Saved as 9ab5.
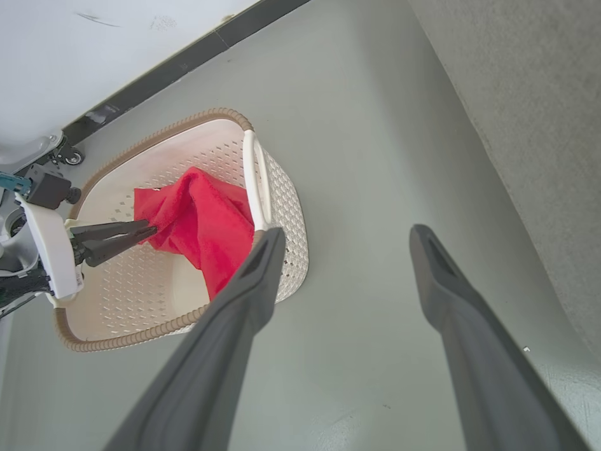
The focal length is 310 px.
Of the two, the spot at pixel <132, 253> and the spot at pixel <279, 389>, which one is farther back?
The spot at pixel <132, 253>.

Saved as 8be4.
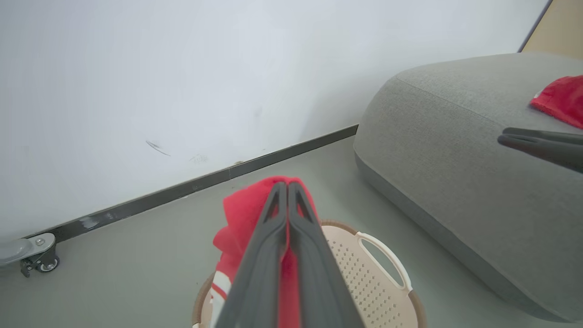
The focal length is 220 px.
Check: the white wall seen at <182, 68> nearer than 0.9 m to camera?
Yes.

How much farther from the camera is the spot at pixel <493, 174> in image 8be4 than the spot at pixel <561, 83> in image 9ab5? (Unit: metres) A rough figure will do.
0.25 m.

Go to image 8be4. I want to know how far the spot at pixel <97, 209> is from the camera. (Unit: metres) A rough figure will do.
Roughly 0.51 m.

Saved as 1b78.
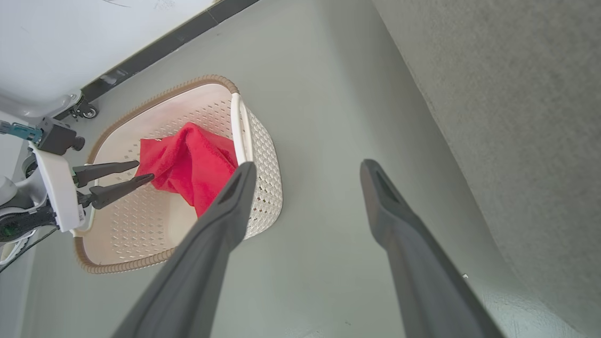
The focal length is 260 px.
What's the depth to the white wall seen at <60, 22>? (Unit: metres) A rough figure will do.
Roughly 0.51 m.

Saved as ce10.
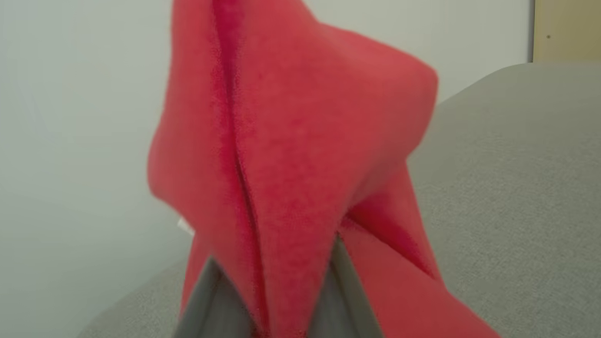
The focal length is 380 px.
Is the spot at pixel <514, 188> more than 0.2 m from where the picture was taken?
Yes.

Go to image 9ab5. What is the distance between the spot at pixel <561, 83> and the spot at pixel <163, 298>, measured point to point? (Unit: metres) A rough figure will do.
Roughly 0.54 m.

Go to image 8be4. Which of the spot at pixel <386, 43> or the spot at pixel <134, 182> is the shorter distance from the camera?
The spot at pixel <134, 182>.

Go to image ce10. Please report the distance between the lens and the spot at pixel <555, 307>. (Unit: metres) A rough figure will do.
Roughly 0.27 m.

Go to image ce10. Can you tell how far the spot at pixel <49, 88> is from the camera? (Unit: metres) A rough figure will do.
Roughly 0.49 m.

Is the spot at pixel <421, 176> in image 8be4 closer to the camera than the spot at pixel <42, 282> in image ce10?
Yes.

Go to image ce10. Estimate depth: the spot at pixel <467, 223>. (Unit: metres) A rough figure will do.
Roughly 0.36 m.

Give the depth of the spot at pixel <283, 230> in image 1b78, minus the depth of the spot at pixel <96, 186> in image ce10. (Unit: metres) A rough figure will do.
-0.13 m.

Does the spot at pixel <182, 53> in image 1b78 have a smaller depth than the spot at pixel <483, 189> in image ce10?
No.

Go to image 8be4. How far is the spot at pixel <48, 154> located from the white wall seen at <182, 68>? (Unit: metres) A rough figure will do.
Roughly 0.30 m.

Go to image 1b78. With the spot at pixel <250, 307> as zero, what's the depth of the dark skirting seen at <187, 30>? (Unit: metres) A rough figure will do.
Roughly 0.19 m.

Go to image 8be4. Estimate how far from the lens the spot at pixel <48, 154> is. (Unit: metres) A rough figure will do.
Roughly 0.40 m.

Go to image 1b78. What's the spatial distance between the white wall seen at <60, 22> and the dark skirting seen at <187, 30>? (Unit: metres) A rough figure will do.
Roughly 0.26 m.

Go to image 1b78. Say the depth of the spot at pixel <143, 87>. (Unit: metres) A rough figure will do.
Roughly 0.67 m.

